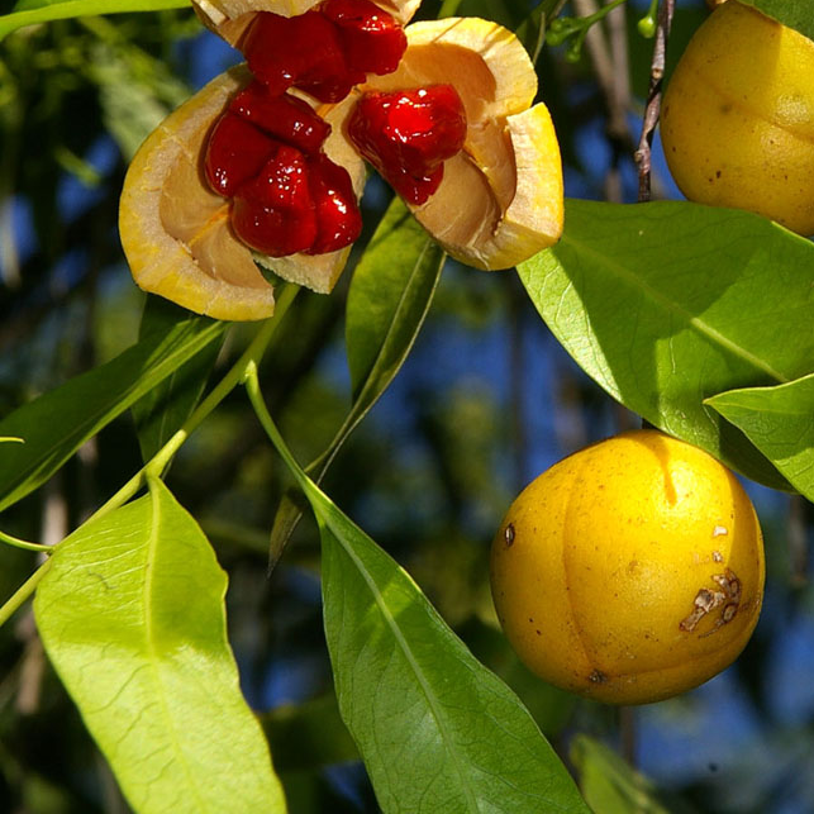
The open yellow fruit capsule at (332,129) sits 19.7 cm from the camera.
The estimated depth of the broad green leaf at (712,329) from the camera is 18.3 cm.
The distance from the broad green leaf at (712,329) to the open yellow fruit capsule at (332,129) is 4.1 cm.
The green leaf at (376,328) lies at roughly 20.1 cm from the camera.
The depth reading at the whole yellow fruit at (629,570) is 18.0 cm.
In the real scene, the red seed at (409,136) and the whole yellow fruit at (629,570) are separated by 4.2 cm, point to point.
